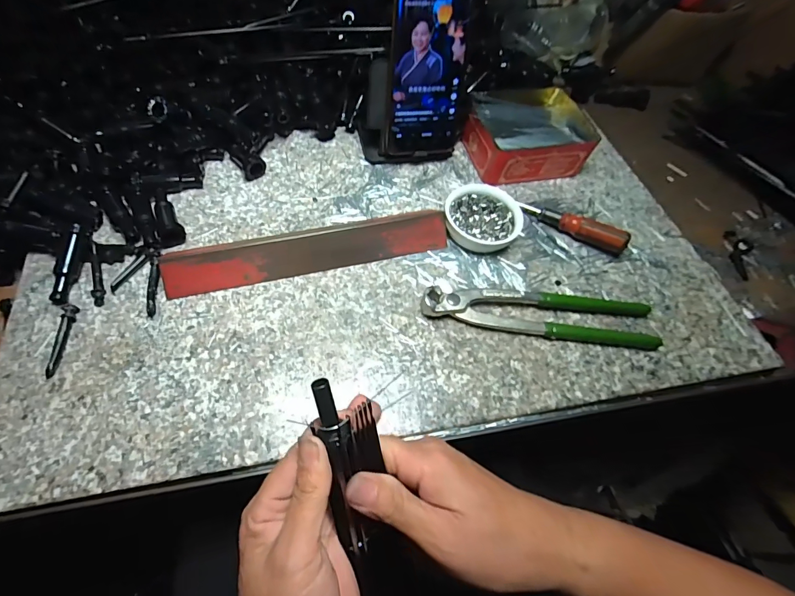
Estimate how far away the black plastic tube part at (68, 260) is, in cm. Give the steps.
Edges: (76, 224), (59, 306)
Real span ≈ 7.1 cm
Span in the image = √((76 − 59)² + (306 − 224)²) = 84 px
Focal length ≈ 410 px
Depth = focal length × real span ÷ span in the image = 410 × 7.1 ÷ 84 = 34.7 cm
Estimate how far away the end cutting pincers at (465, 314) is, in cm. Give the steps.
Edges: (420, 309), (659, 338)
Real span ≈ 20.9 cm
Span in the image = √((659 − 420)² + (338 − 309)²) = 241 px
Depth = focal length × real span ÷ span in the image = 410 × 20.9 ÷ 241 = 35.6 cm
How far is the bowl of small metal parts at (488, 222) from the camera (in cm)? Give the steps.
Edges: (445, 218), (523, 218)
Real span ≈ 7.7 cm
Span in the image = 523 − 445 = 78 px
Depth = focal length × real span ÷ span in the image = 410 × 7.7 ÷ 78 = 40.5 cm
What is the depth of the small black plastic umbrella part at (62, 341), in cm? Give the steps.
Edges: (72, 304), (50, 378)
Real span ≈ 6.1 cm
Span in the image = √((72 − 50)² + (378 − 304)²) = 77 px
Depth = focal length × real span ÷ span in the image = 410 × 6.1 ÷ 77 = 32.5 cm
